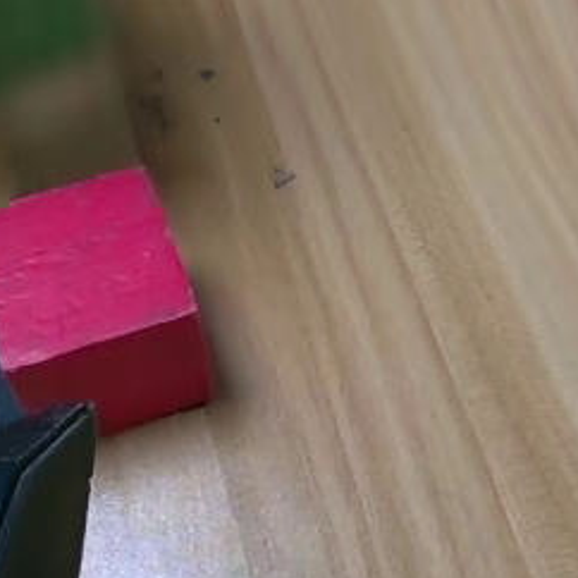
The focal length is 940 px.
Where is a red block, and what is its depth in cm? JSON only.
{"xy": [77, 266], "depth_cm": 18.5}
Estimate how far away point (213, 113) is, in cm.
25.6
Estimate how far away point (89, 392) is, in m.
0.193
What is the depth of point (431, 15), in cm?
27.3
